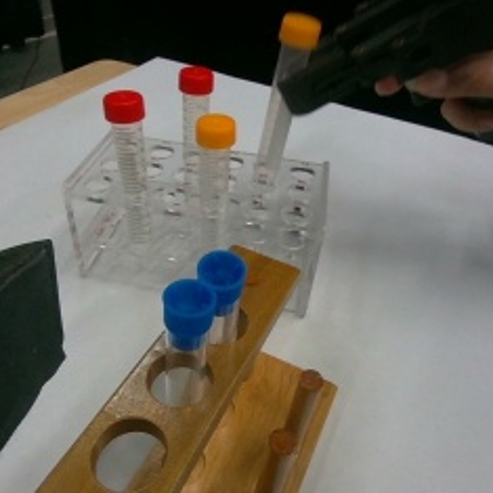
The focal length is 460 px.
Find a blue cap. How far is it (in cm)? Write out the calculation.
Location: (187, 296)
Edge pixels: (188, 280), (188, 349)
Apparent span = 349 - 280 = 69 px
Actual span ≈ 2.2 cm
Depth = focal length × actual span / apparent span = 460 × 2.2 / 69 = 14.7 cm
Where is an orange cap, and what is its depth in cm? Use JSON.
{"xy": [298, 30], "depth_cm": 23.9}
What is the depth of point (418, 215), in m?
0.39
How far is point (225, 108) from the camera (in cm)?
52.8
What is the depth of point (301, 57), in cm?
24.8
